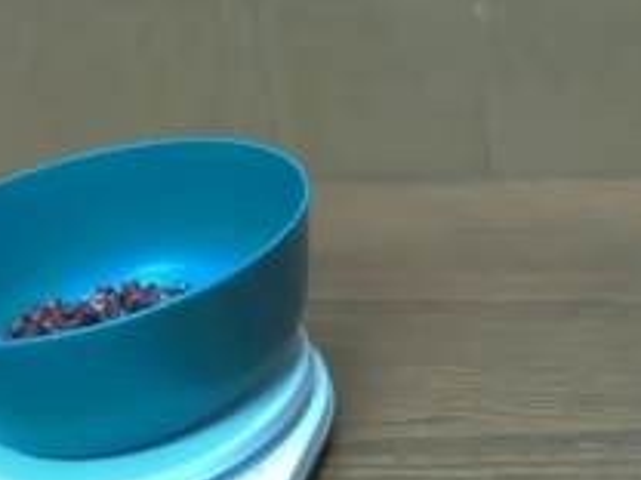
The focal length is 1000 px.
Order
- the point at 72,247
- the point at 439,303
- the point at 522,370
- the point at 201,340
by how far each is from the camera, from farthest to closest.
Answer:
the point at 439,303, the point at 72,247, the point at 522,370, the point at 201,340

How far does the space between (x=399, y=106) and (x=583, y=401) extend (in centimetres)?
28.7

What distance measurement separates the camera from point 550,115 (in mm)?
611

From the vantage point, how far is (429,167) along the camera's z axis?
25.88 inches

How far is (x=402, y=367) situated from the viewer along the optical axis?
461 millimetres

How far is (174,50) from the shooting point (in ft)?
2.268

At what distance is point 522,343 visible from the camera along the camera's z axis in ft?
1.513

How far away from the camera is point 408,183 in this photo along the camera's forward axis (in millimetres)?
657

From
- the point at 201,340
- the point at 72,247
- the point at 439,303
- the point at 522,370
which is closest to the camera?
the point at 201,340

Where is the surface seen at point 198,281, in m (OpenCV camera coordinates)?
(-0.054, 0.019, 0.478)

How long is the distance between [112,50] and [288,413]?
0.395 meters

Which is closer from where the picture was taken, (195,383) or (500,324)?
(195,383)

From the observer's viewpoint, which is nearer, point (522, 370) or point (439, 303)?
point (522, 370)

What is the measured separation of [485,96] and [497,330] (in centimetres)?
20.1

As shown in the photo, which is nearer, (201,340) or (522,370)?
(201,340)

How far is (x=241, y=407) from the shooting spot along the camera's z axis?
0.385 m

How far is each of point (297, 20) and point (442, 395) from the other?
0.306 meters

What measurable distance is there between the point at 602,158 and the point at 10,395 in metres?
0.396

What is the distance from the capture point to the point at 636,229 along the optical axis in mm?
543

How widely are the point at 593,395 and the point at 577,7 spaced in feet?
0.863

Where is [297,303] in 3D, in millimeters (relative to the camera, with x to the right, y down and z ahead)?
(-7, 24, 391)

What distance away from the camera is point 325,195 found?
0.659 m

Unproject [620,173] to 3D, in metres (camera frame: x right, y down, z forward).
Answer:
(0.190, -0.042, 0.609)
